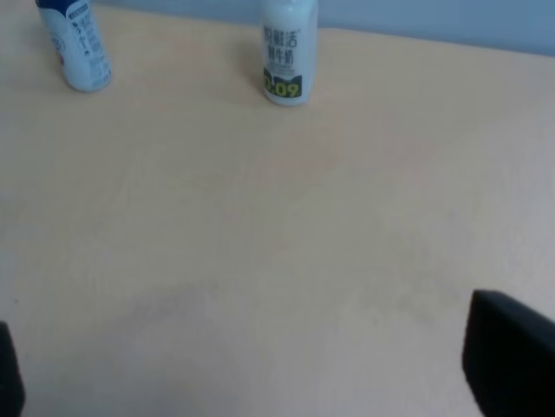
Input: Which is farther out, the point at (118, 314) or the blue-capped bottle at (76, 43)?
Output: blue-capped bottle at (76, 43)
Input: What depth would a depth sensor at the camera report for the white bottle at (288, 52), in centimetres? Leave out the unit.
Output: 51.7
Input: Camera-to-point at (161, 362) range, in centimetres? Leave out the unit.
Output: 40.5
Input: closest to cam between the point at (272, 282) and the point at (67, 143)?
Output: point at (272, 282)
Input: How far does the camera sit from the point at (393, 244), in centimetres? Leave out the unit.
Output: 46.9
